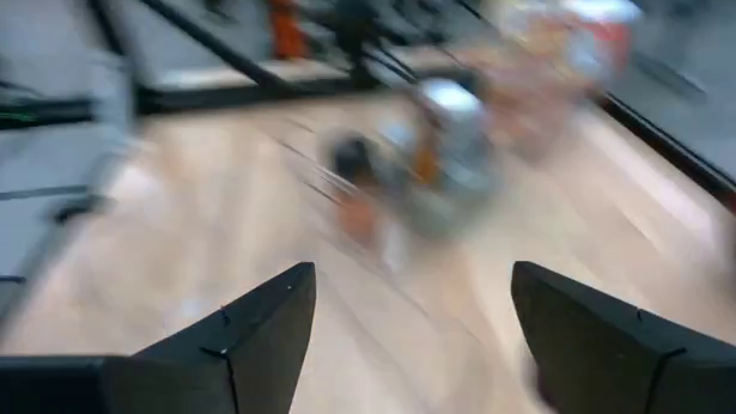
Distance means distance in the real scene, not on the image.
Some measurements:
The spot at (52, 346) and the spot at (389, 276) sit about 29.4 centimeters from each other.
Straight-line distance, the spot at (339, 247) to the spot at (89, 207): 31.4 centimeters.
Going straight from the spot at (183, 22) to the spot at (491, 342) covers 58.4 centimeters.
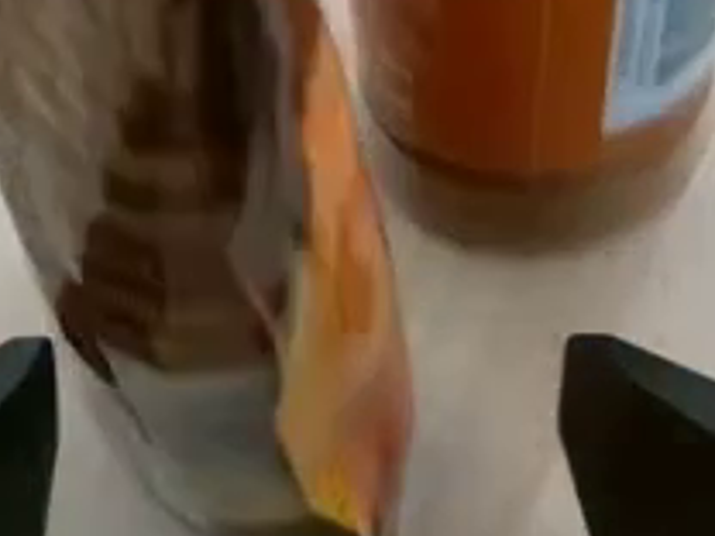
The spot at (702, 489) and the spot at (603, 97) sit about 5.5 centimeters from each other.
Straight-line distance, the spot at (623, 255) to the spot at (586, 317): 1.1 centimeters.
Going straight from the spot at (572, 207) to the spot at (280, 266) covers 6.8 centimeters.
